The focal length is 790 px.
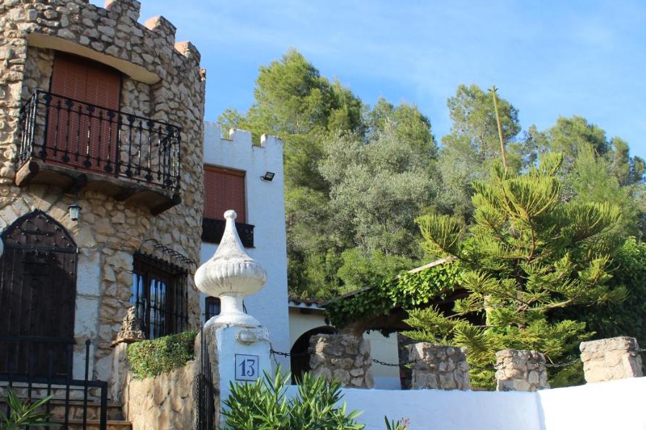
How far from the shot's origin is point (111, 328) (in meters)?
9.74

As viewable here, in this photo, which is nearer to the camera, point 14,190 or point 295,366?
point 14,190

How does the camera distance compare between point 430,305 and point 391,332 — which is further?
point 391,332

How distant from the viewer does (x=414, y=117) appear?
29.0 metres

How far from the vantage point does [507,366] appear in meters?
8.27

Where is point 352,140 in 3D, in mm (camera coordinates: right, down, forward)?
(938, -2420, 25760)

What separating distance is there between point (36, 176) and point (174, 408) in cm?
401

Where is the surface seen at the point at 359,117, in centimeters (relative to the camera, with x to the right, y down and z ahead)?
(127, -342, 2807)

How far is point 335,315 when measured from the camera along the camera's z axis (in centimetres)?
1520

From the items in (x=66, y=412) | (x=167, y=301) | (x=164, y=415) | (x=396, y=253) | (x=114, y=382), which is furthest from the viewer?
(x=396, y=253)

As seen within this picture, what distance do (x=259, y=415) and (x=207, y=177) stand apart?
10.5 meters

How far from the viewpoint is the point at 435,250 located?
1219 cm

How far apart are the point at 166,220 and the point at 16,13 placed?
3431 millimetres

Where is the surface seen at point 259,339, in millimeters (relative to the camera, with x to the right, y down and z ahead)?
(-521, 1019, 6436)

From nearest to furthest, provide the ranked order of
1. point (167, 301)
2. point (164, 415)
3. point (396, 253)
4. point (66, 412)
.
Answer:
point (66, 412) < point (164, 415) < point (167, 301) < point (396, 253)

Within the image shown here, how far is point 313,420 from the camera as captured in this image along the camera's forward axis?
18.5 ft

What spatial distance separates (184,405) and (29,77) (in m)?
5.65

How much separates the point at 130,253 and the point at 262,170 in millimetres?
6361

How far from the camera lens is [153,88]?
1167 centimetres

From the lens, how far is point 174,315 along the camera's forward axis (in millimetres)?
11068

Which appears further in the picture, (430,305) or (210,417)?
(430,305)

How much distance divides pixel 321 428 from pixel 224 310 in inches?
57.0

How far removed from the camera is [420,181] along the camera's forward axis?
22.4 meters
